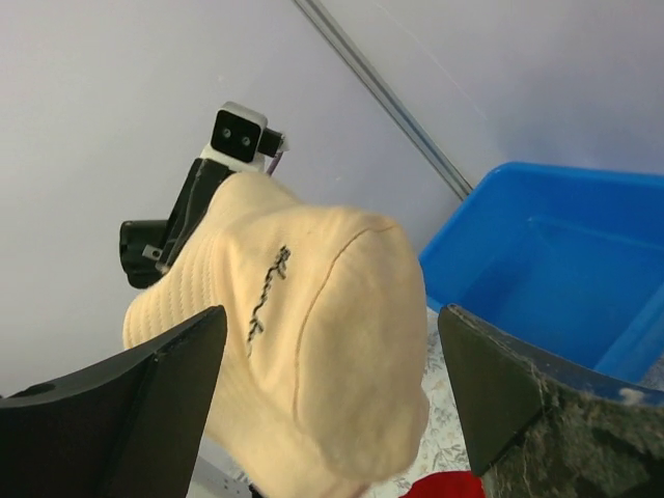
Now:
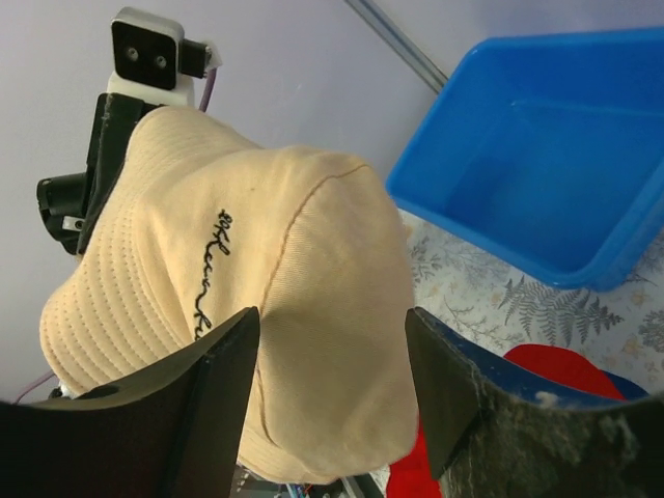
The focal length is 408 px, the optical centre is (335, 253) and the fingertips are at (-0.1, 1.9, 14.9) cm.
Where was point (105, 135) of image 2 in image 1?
[196, 187]
